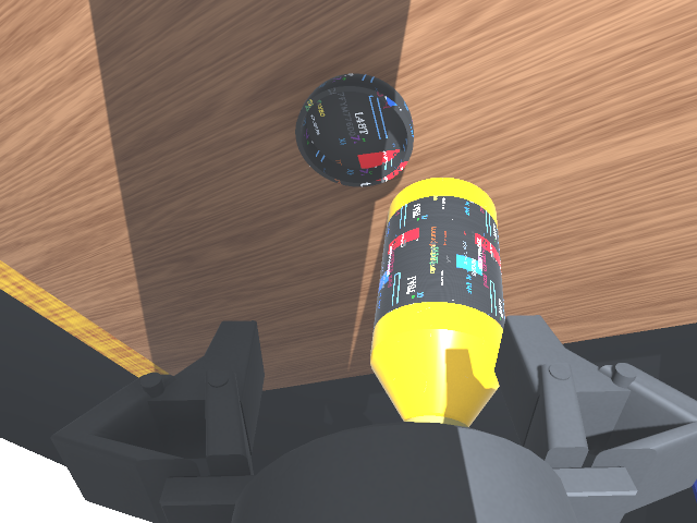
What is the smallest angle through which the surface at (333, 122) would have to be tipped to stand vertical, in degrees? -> 90 deg
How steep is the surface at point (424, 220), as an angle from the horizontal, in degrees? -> 90 deg
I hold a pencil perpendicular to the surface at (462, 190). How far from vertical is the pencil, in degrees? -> 90 deg
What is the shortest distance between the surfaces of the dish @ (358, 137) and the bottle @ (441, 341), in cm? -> 1.9 centimeters
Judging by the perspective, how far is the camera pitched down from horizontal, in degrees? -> 41 deg
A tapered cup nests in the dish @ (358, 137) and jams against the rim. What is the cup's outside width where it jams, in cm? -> 5.4 centimeters
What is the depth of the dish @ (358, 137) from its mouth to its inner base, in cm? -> 1.1 centimeters
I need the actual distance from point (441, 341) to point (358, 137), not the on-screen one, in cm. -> 11.5 centimeters
